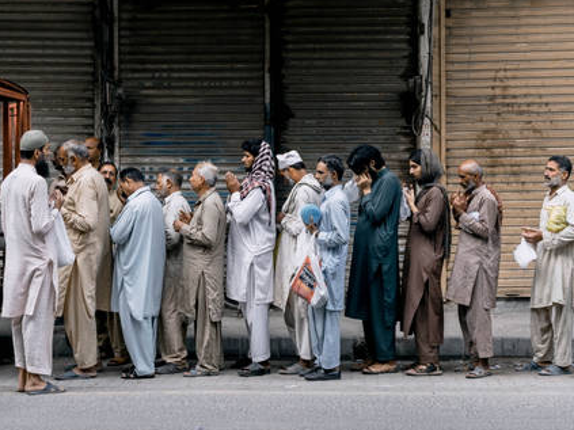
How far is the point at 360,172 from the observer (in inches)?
320

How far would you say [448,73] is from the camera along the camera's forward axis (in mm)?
11442

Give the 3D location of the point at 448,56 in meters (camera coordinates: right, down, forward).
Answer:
(1.94, -1.91, 11.44)

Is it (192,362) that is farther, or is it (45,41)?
(45,41)

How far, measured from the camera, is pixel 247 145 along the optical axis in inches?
328

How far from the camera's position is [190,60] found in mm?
11772

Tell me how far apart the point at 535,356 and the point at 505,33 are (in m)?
4.77

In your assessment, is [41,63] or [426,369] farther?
[41,63]

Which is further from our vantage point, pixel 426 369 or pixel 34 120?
pixel 34 120

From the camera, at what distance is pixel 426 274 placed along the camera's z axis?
7.93m

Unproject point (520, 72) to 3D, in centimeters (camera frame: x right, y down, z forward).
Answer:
(280, -171, 1135)

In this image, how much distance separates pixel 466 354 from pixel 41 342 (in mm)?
3663

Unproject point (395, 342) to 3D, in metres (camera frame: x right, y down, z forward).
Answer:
(0.97, 1.14, 8.54)

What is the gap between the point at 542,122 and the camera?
1131cm

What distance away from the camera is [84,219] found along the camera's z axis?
26.6 feet

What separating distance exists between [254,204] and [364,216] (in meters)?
0.92

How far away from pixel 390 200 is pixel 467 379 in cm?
160

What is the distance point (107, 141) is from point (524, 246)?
5811mm

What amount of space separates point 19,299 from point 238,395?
178cm

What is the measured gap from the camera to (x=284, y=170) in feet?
27.0

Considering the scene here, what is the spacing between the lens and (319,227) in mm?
7905
